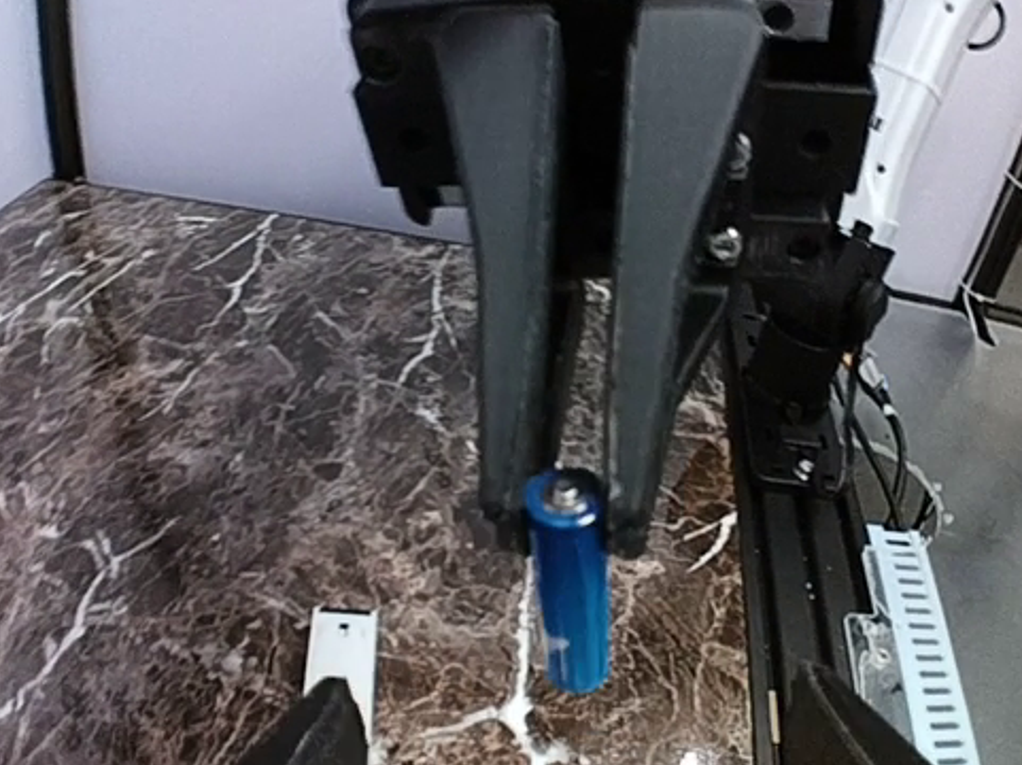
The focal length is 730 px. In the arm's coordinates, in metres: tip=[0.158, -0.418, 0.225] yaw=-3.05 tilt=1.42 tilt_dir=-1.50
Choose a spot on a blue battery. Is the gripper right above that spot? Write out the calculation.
Blue battery: at (566, 547)
Where the gripper would land: below the picture
Offset right in the picture ≈ -0.005 m
Offset up in the picture ≈ 0.010 m
Picture right, in the arm's axes = (cos(yaw), sin(yaw)) = (cos(-3.05), sin(-3.05)) = (-0.996, -0.091)
Picture up, in the arm's axes = (-sin(yaw), cos(yaw)) = (0.091, -0.996)
Move = offset right × picture right + offset up × picture up = -0.005 × (-0.996, -0.091) + 0.010 × (0.091, -0.996) = (0.006, -0.010) m
New position = tip + move = (0.158, -0.418) + (0.006, -0.010) = (0.164, -0.428) m
Length of the move = √(0.006² + (-0.010)²) = 0.012 m
Lined up (within 0.02 m)? 0.012 < 0.02, so yes
